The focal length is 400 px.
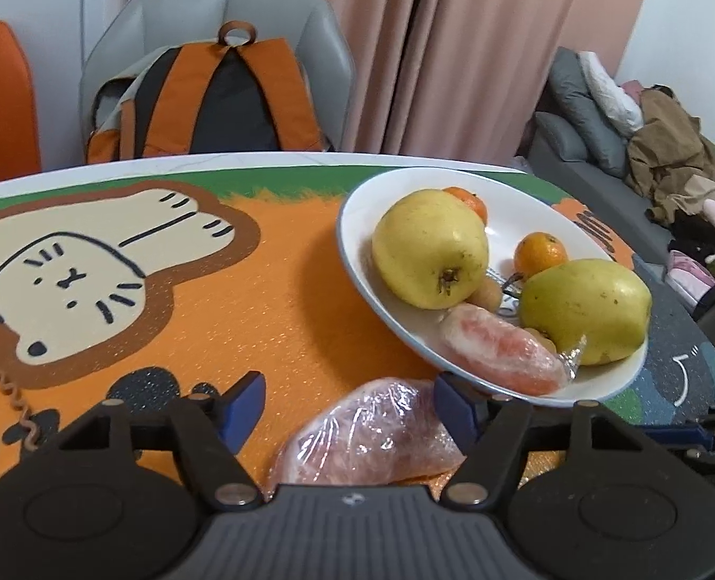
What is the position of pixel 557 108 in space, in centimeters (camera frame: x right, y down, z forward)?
(106.3, -95.9, 173.9)

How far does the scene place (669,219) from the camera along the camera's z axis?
4.315 ft

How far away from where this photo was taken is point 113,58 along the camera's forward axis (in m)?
0.475

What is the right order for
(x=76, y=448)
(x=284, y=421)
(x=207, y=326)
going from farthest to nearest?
(x=207, y=326) → (x=284, y=421) → (x=76, y=448)

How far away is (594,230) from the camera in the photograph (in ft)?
1.236

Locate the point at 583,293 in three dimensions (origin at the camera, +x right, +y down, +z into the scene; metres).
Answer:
(0.117, 0.002, 0.180)

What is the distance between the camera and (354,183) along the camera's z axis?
0.330 metres

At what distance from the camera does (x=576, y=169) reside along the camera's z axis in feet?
5.261

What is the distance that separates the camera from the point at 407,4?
44.91 inches

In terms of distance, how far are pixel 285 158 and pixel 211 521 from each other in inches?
13.13

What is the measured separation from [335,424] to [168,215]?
0.647 ft

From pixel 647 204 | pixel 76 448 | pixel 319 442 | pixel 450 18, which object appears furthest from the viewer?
pixel 647 204

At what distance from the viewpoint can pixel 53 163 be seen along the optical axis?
679 millimetres

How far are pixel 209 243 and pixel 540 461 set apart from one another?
22.9 cm

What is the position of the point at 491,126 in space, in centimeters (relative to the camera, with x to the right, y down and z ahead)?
(65.2, -78.8, 171.3)

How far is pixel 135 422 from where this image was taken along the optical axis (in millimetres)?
83

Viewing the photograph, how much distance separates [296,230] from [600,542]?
0.250m

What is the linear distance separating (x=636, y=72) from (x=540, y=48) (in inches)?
36.60

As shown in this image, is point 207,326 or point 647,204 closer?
point 207,326

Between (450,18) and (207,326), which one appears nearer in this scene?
(207,326)

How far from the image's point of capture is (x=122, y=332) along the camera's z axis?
17.7 cm

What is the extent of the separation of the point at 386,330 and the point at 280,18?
0.628 metres

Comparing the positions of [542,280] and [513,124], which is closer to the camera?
[542,280]
